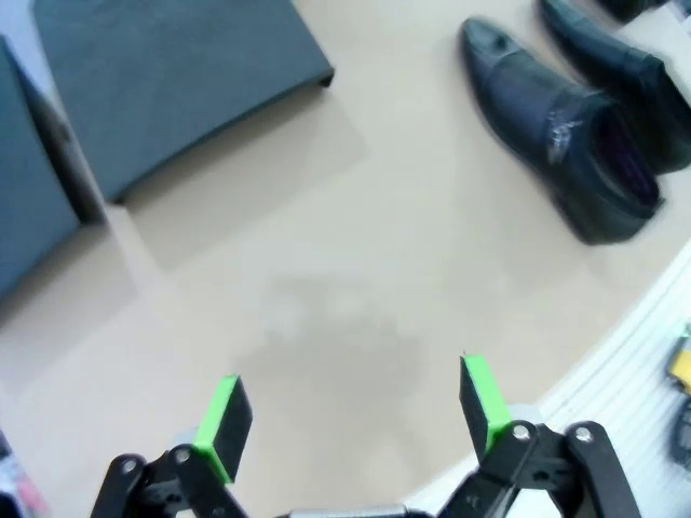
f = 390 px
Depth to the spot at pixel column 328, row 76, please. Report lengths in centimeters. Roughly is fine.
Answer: 32
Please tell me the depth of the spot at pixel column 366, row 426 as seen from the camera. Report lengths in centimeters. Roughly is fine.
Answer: 32
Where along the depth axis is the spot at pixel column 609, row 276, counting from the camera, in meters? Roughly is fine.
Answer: 0.35
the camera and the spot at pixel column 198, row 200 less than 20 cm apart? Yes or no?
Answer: No.
